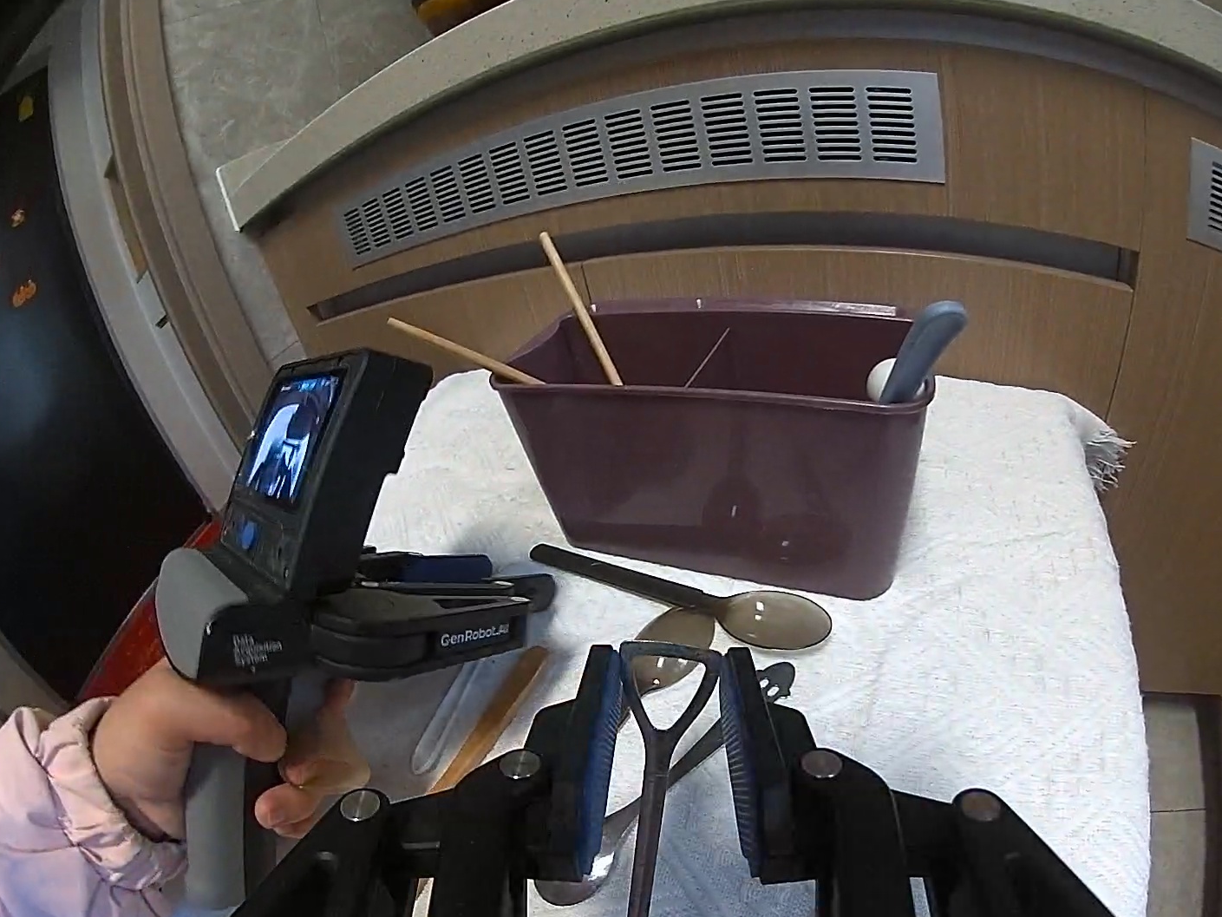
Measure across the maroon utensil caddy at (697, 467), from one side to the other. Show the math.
Actual size ≈ 13.2 cm
Edge pixels: (680, 566), (727, 301)
Apparent size = √((727 − 680)² + (566 − 301)²) = 269 px
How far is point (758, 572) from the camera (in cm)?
24.7
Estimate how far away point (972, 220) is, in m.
0.28
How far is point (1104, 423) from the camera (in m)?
0.32
